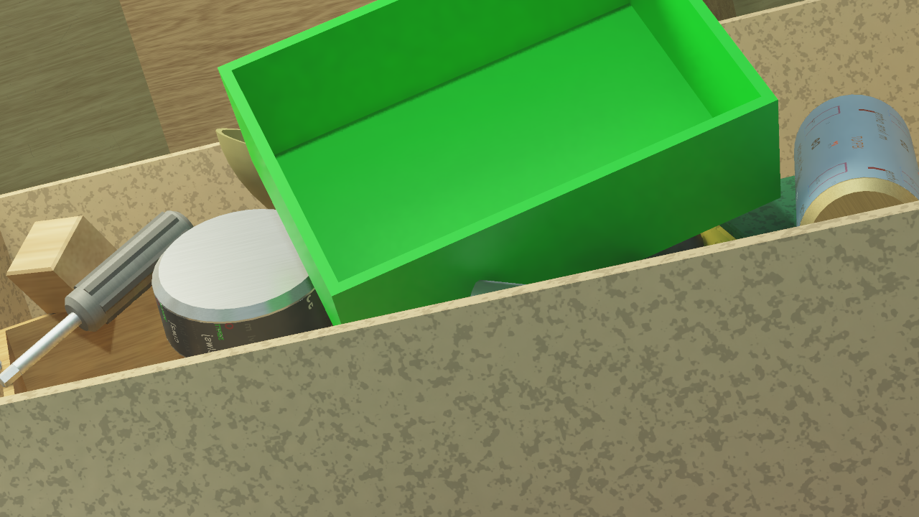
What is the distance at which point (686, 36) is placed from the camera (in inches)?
33.25

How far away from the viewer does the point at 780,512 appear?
711mm

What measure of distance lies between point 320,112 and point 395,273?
14.4 cm

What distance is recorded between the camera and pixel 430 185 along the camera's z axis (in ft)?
2.817

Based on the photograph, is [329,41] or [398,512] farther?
[329,41]

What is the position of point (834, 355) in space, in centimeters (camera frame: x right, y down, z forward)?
(13.5, 3.5, 68.8)

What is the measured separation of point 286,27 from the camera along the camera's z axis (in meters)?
2.074

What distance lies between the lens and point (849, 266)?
0.676m

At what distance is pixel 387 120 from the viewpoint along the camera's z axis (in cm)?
88.6

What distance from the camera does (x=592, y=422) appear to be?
71.1 cm

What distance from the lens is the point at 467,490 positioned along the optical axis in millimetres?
729

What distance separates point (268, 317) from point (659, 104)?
0.201 m

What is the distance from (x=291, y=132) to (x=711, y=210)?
0.198 meters

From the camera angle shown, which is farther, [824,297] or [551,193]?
[551,193]

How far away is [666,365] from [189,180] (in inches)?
19.50

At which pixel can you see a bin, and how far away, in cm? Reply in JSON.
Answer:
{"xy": [497, 134], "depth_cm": 87.1}

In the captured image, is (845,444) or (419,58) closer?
(845,444)

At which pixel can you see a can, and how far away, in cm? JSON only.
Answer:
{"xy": [234, 285], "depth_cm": 86.3}

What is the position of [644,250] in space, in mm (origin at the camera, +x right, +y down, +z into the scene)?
(79, -3, 816)
